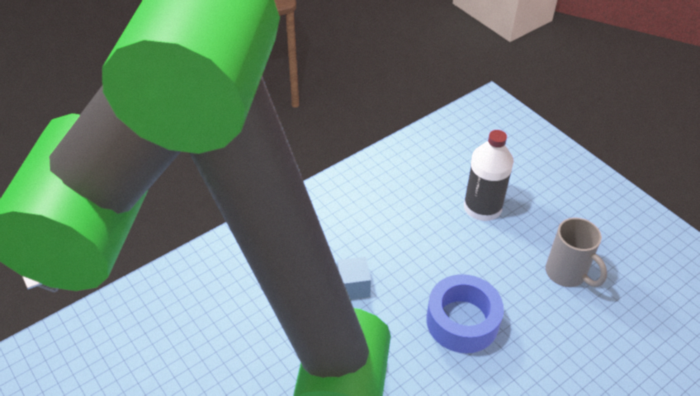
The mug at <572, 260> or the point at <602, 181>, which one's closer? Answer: the mug at <572, 260>
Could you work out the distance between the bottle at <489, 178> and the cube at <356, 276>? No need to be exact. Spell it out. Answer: twenty-eight centimetres
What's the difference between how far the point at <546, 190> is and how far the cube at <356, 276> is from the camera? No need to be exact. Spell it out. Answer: nineteen centimetres
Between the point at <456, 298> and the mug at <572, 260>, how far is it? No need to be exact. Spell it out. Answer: nineteen centimetres
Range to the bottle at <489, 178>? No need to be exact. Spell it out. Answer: one hundred twenty-three centimetres
